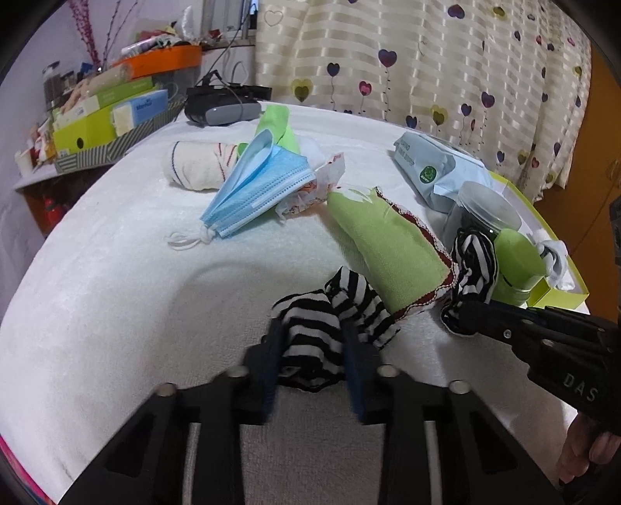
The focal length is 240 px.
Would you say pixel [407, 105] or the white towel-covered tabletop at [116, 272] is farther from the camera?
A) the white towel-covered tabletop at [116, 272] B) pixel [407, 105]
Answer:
B
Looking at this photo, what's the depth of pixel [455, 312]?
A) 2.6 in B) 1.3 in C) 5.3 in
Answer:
C
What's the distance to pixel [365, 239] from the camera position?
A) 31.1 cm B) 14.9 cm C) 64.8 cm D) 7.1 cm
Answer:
B
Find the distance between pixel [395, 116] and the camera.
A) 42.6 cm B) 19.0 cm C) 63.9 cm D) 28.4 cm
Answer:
C
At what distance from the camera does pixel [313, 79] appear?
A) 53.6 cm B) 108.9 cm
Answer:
A
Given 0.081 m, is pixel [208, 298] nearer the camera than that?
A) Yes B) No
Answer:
B
